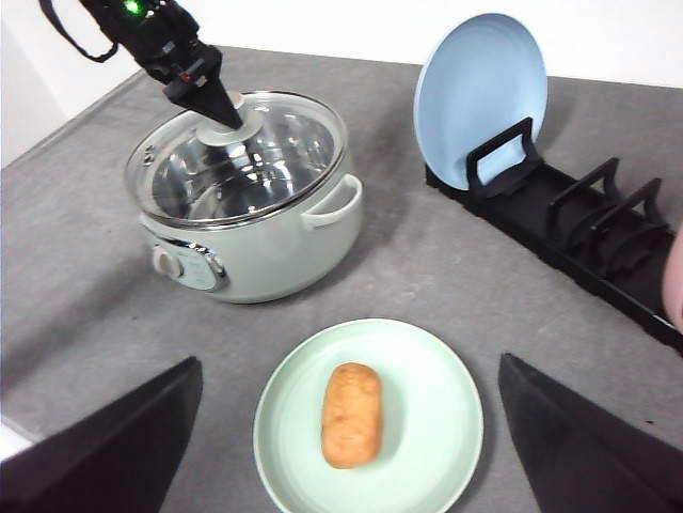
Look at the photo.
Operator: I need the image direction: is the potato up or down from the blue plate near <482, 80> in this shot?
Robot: Down
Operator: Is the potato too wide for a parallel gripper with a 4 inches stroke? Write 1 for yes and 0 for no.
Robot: 0
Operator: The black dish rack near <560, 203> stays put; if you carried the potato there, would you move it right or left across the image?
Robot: Right
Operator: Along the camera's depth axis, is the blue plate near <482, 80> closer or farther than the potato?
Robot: Farther
